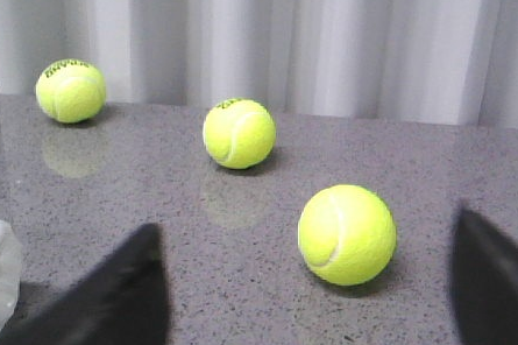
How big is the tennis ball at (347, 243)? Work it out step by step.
Actual size ≈ 6.5 cm
Endpoints: (347, 184), (347, 284)
Size in pixels = 284 - 184 = 100 px
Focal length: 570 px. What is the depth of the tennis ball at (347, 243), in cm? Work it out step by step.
Depth = focal length · actual size / size in pixels = 570 · 6.5 / 100 = 37.0 cm
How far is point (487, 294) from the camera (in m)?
0.094
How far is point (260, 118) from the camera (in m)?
0.527
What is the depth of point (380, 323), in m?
0.367
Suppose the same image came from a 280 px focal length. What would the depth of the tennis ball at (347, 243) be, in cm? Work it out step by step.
Depth = focal length · actual size / size in pixels = 280 · 6.5 / 100 = 18.2 cm
